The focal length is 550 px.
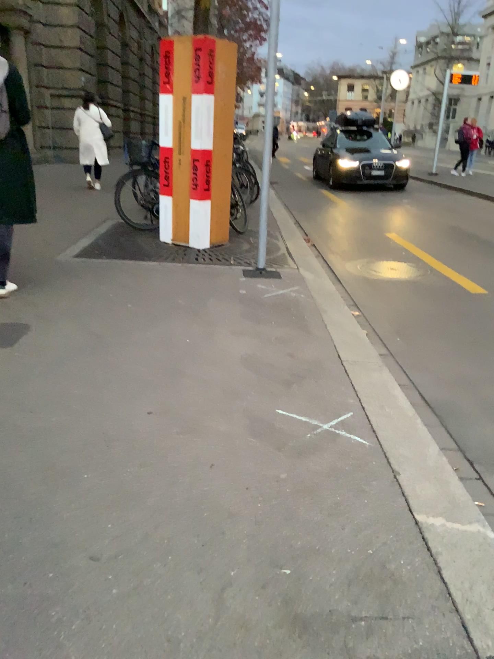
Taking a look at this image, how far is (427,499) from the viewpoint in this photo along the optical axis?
1.94 m

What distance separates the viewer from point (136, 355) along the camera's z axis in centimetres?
298

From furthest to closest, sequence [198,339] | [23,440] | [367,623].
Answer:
1. [198,339]
2. [23,440]
3. [367,623]

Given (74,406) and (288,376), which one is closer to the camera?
(74,406)

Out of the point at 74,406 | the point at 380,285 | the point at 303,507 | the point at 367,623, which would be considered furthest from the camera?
the point at 380,285

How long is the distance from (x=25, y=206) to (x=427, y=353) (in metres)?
2.91

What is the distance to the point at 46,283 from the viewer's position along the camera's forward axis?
13.6ft

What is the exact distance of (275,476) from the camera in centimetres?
201

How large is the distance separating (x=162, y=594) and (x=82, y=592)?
8.4 inches

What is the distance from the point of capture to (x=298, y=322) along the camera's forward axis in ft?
12.2

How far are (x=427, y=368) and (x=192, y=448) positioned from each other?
1.72 m

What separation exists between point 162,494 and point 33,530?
0.42 m

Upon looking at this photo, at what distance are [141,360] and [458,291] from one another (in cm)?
310

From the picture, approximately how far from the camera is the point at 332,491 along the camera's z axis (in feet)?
6.36

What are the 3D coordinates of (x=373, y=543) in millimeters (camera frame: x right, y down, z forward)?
(396, 688, 1700)

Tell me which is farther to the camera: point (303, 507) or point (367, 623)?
point (303, 507)

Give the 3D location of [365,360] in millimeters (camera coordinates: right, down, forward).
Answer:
(685, 219, 3133)

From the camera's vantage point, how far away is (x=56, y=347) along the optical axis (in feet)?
9.92

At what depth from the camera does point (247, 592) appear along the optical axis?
1.50m

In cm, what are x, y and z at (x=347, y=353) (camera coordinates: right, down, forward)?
(60, 18, 322)

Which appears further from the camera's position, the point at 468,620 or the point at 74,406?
the point at 74,406

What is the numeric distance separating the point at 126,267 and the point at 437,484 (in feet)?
11.2

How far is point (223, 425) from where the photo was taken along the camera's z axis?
2344 millimetres
